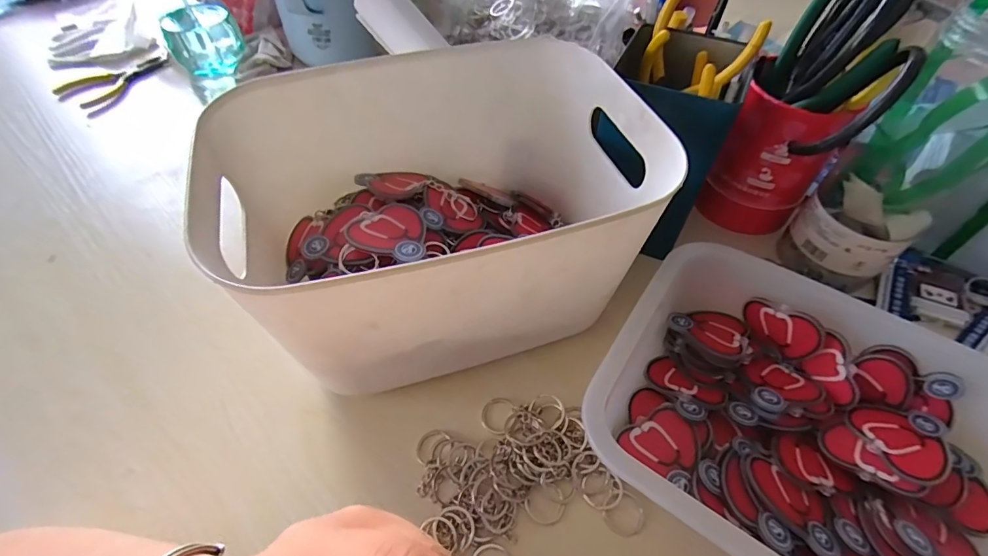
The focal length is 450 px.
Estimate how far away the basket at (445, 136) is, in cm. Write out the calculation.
Opposite edges: (193, 262), (688, 161)
Actual size ~ 34.9 cm
Apparent size = sqrt((688 - 193)**2 + (262 - 161)**2) = 505 px
Distance from the camera = focal length * actual size / apparent size = 450 * 34.9 / 505 = 31.1 cm
